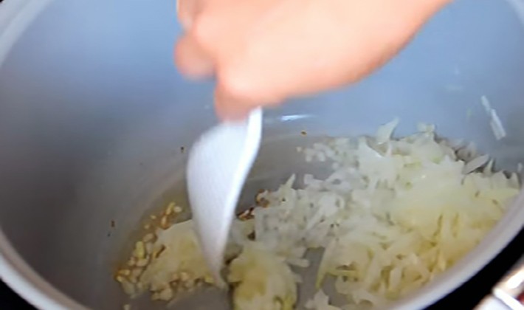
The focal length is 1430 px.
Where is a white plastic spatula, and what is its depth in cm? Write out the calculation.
Pixel: (221, 181)
Edge pixels: (216, 282), (232, 122)
Span in pixels = √((232 - 216)² + (282 - 122)²) = 161 px
True span ≈ 9.5 cm
Depth = focal length · true span / span in pixels = 1430 · 9.5 / 161 = 84.4 cm
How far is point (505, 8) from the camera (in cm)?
88.7
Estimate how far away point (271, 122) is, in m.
1.016
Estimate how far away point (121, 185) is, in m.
0.971
